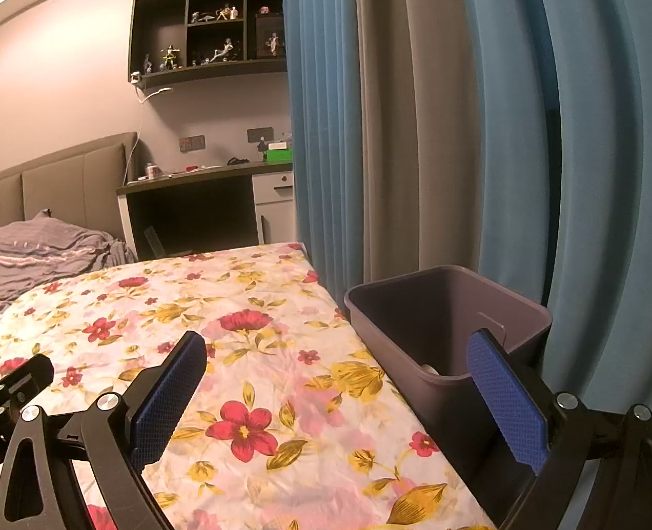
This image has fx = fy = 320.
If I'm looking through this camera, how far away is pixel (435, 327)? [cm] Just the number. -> 55.3
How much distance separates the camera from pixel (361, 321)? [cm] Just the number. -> 40.0
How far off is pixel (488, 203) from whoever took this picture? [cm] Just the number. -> 44.2
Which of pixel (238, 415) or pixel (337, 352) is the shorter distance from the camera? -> pixel (238, 415)
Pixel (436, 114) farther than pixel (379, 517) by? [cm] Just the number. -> 27.4
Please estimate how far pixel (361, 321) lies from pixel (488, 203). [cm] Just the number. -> 26.9
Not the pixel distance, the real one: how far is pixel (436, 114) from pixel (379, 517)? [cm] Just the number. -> 53.9
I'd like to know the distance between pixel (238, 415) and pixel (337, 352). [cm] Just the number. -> 15.2
